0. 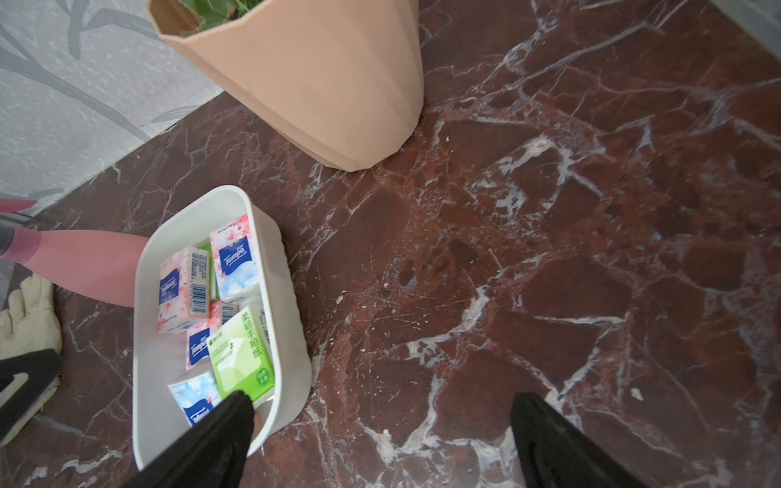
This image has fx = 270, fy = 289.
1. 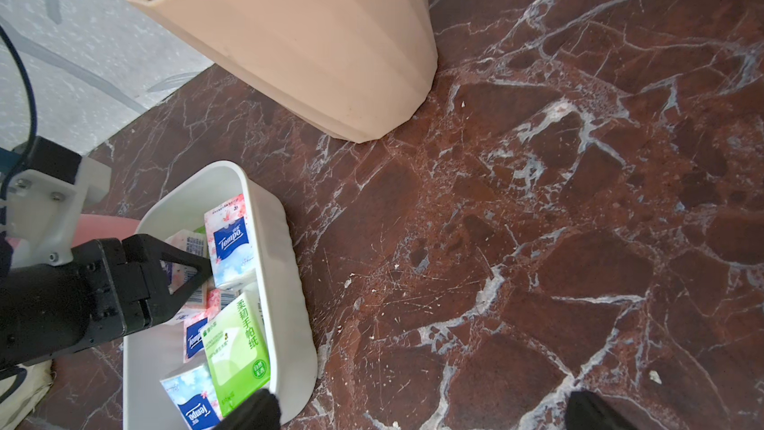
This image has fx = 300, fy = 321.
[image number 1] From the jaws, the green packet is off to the left as seen in the photo.
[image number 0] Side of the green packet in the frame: left.
